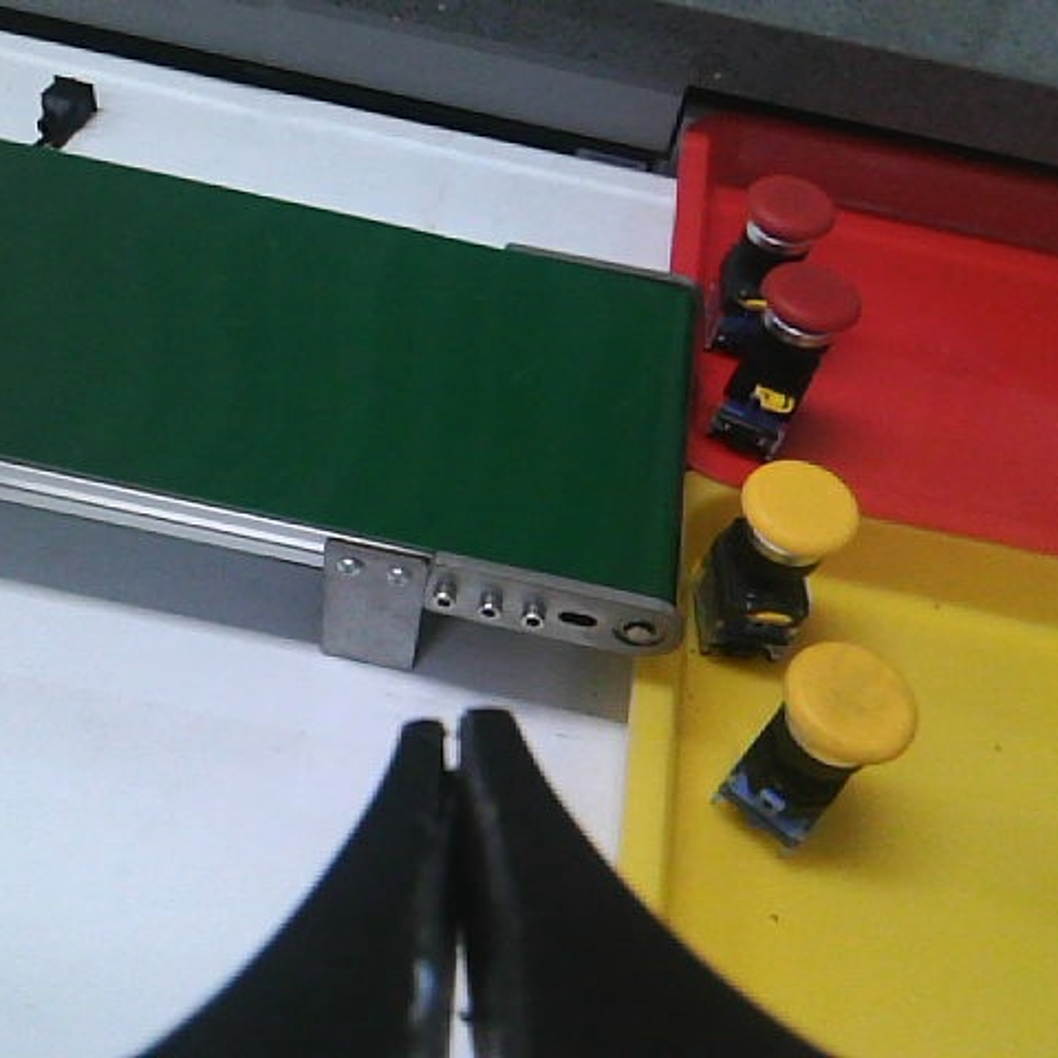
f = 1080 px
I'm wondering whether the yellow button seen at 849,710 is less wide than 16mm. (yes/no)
No
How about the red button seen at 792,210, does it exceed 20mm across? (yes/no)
Yes
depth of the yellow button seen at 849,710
303mm
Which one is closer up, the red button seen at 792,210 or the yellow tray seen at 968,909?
The yellow tray
